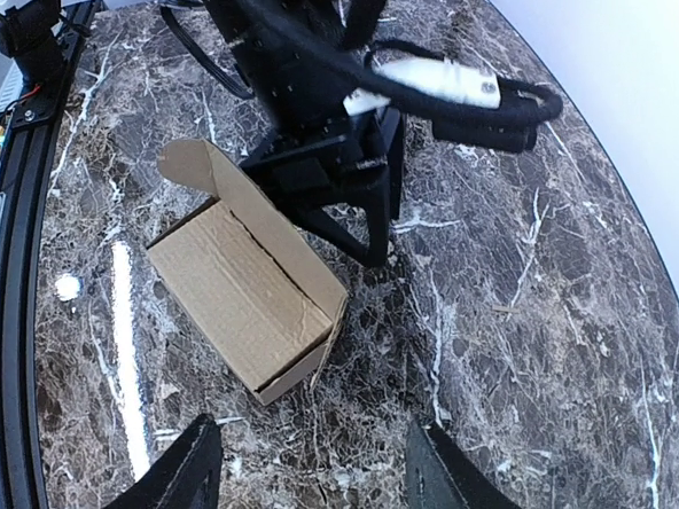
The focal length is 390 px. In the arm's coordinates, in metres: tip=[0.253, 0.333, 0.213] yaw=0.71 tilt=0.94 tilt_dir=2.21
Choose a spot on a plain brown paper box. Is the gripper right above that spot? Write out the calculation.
Plain brown paper box: pixel (247, 279)
Going straight down, the gripper lands at: (291, 430)
Offset right in the picture ≈ -0.029 m
Offset up in the picture ≈ 0.083 m
Picture right, in the arm's axes = (cos(yaw), sin(yaw)) = (cos(0.71), sin(0.71)) = (0.758, 0.652)
Picture up, in the arm's axes = (-sin(yaw), cos(yaw)) = (-0.652, 0.758)
Move = offset right × picture right + offset up × picture up = -0.029 × (0.758, 0.652) + 0.083 × (-0.652, 0.758) = (-0.076, 0.044) m
Target = tip + move = (0.253, 0.333) + (-0.076, 0.044) = (0.177, 0.377) m
Length of the move = √((-0.076)² + 0.044²) = 0.088 m
Lined up (within 0.02 m)? 0.088 ≥ 0.02, so no
